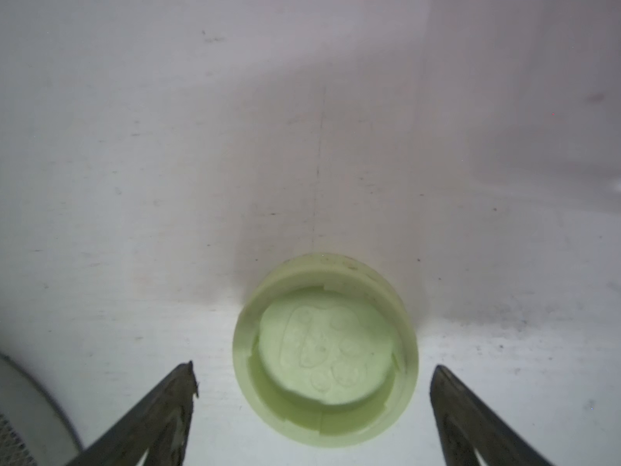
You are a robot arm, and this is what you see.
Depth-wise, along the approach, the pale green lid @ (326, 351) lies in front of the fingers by 2.1 centimetres.
